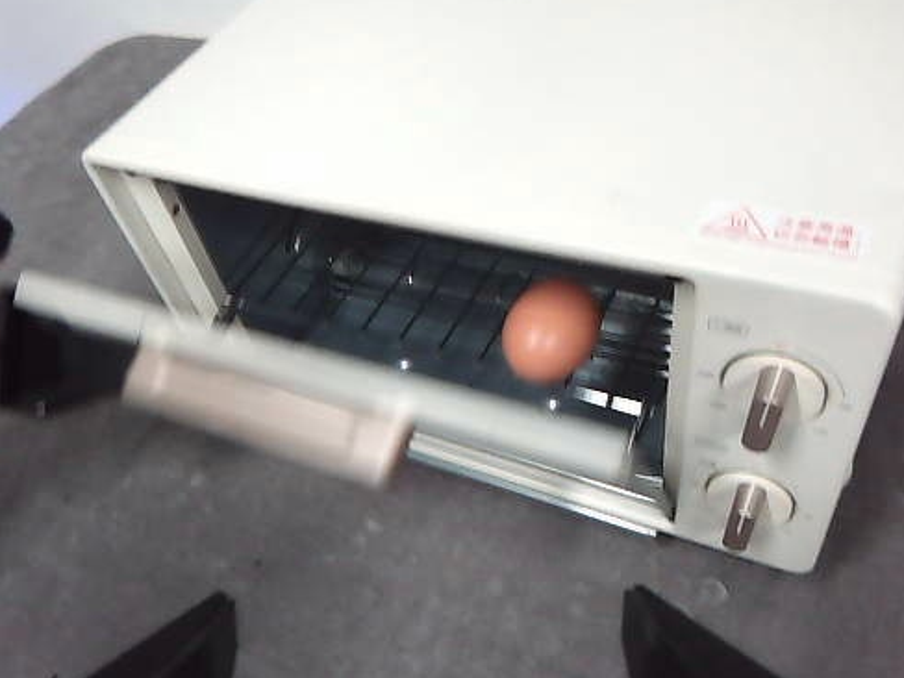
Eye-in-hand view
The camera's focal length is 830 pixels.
With image x growing to the right, if the target is the egg at <551, 325> and the gripper is at the cream toaster oven at <341, 191>, is the error (target x minus gripper x) positive or negative?
Options: positive | negative
positive
If rows were numbered upward starting from the bottom edge, which of the egg at <551, 325> or the cream toaster oven at <341, 191> would be in a lower-numbered row?
Options: the egg | the cream toaster oven
the egg
Suppose the picture is mirrored left-to-right. Is the egg at <551, 325> then to the right or left of the cream toaster oven at <341, 191>?
Options: right | left
left
